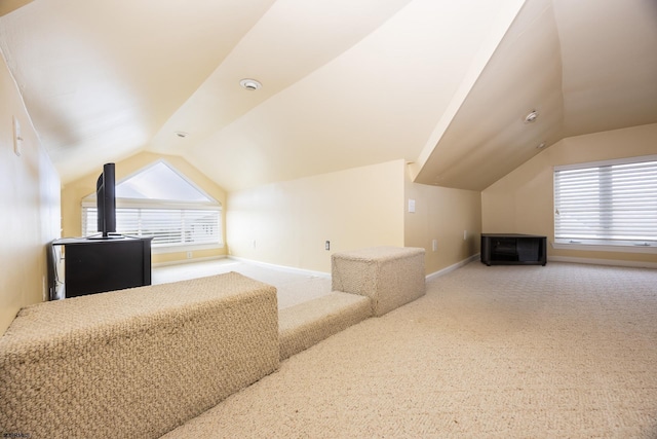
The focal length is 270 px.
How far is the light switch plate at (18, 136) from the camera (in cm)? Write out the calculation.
Edge pixels: (17, 118), (18, 156)
True size ≈ 15.0 cm
Apparent size = √((18 - 17)² + (156 - 118)²) = 38 px
Distance = focal length × true size / apparent size = 270 × 15.0 / 38 = 106.6 cm
